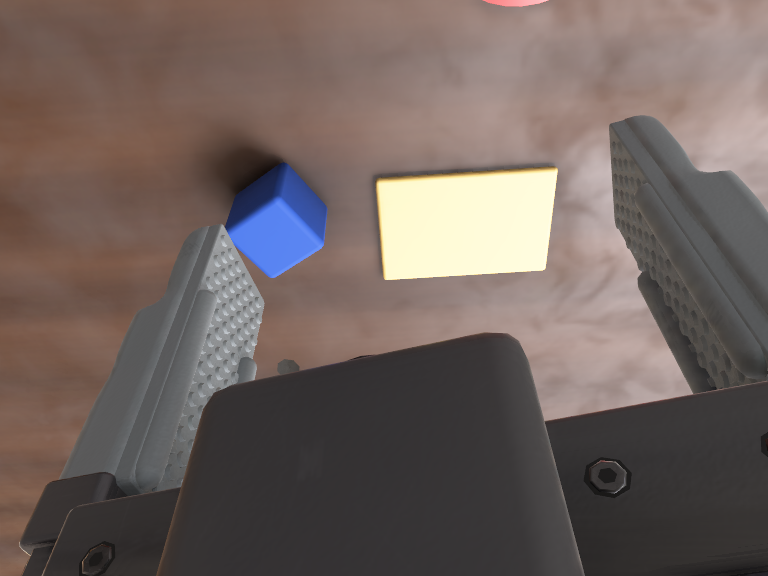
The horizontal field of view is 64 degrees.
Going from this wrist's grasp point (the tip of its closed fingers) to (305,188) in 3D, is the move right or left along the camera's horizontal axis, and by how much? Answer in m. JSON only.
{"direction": "left", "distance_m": 0.045}

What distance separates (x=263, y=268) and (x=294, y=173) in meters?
0.05

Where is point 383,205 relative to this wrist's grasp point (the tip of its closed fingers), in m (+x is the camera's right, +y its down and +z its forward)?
(-0.009, -0.023, 0.139)

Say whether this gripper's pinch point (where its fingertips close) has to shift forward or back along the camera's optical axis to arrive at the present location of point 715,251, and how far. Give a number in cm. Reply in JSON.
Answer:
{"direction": "back", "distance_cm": 5.7}

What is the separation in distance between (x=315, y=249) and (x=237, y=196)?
1.90 inches

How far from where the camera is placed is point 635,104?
0.888 ft

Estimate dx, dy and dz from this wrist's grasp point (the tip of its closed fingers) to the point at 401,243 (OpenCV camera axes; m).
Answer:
(0.000, -0.005, 0.153)

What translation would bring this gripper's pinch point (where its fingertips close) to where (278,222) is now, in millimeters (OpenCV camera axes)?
(-54, -11, 109)

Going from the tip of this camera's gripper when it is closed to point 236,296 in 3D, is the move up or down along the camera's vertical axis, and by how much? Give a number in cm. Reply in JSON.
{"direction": "down", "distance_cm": 1.9}

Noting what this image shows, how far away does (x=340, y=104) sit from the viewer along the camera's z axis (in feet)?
0.88

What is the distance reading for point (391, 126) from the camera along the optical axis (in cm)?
27.5

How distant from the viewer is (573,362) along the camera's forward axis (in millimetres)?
372

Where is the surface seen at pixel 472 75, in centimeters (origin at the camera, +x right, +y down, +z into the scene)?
(3.7, -9.0, 26.1)

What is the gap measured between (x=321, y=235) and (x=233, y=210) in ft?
0.14

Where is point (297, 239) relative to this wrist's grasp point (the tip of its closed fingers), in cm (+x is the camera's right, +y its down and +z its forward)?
(-4.7, -0.4, 11.4)

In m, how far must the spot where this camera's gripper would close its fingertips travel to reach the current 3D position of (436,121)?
0.13

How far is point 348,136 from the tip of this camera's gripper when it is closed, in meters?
0.13

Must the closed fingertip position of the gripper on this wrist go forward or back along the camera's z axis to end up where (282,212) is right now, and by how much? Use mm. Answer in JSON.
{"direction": "forward", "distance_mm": 106}

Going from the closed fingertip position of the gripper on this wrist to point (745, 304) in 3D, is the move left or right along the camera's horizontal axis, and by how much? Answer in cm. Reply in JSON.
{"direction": "right", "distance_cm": 4.4}

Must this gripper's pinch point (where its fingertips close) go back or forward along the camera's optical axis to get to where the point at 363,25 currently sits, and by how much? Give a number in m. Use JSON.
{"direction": "forward", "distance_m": 0.091}
